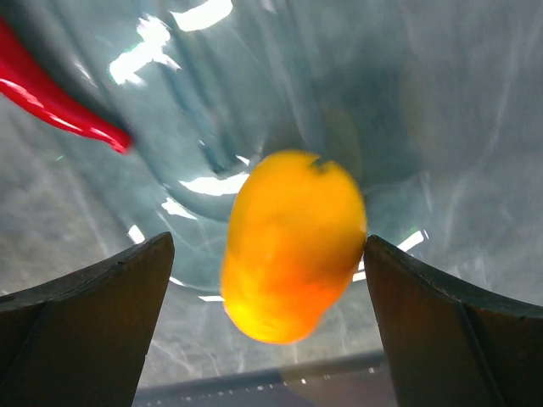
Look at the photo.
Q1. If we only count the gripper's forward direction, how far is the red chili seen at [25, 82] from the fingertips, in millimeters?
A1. 54

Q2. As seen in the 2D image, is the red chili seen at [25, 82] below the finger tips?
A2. no

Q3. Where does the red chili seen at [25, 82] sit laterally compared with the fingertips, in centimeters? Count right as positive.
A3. -10.9

